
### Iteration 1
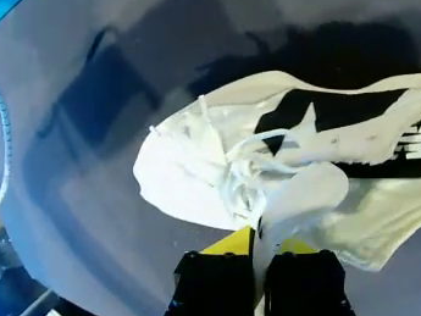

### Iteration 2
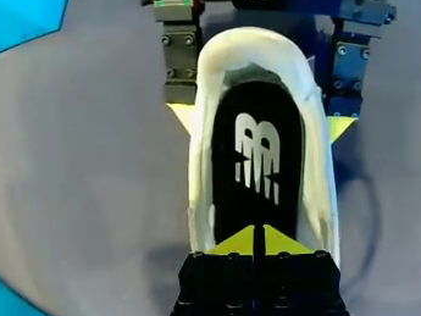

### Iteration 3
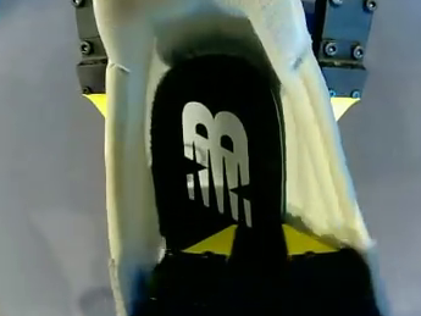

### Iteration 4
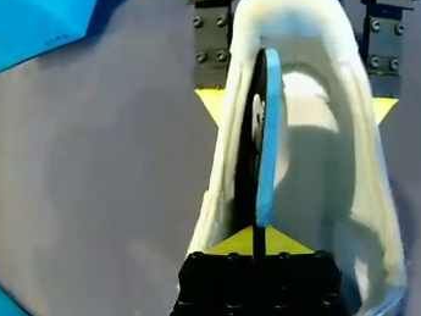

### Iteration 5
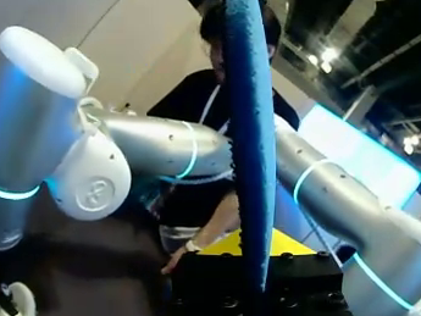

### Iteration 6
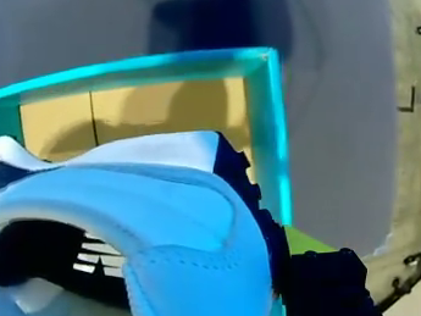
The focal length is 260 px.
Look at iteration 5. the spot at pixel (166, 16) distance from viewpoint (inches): 91
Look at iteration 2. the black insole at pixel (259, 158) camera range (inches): 7
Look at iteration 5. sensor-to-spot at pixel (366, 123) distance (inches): 239
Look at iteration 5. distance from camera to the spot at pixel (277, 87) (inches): 87
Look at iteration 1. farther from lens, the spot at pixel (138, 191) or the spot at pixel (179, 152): spot at pixel (138, 191)
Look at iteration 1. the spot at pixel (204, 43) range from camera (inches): 8
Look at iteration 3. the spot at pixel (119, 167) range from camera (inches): 3
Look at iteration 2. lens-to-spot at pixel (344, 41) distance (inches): 4
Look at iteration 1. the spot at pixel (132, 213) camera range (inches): 12
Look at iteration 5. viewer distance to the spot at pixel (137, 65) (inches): 97
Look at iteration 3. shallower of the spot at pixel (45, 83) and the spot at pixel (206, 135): spot at pixel (206, 135)
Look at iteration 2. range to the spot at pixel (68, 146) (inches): 10
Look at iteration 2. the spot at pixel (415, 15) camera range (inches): 6
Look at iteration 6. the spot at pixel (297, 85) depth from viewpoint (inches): 13
